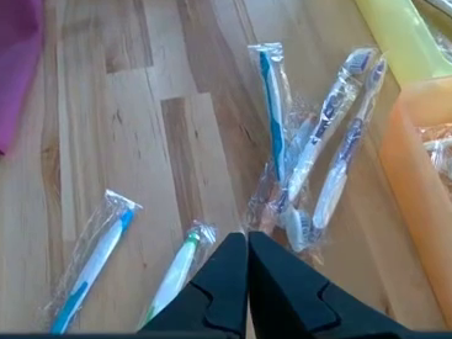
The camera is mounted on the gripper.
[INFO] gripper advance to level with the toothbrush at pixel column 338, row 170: 0.186 m
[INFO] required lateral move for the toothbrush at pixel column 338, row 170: right
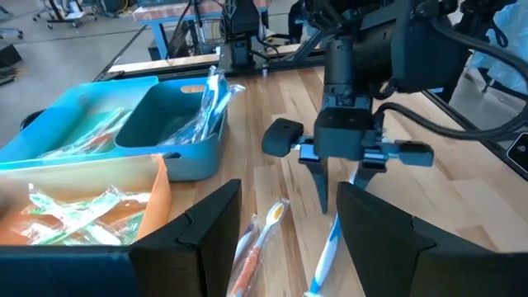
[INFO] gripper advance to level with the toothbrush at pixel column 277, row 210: 0.197 m
